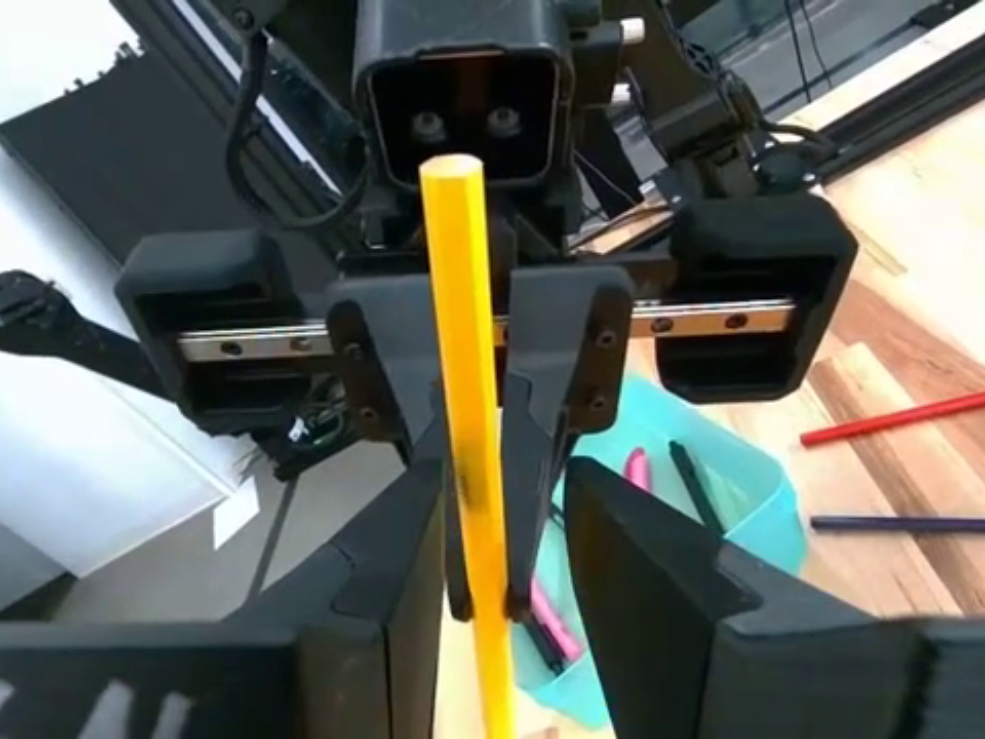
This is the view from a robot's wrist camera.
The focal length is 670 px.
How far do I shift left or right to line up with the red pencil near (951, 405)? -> 287 mm to the right.
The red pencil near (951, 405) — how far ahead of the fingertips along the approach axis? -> 264 mm.
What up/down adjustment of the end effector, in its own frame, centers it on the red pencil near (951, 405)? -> 101 mm down.
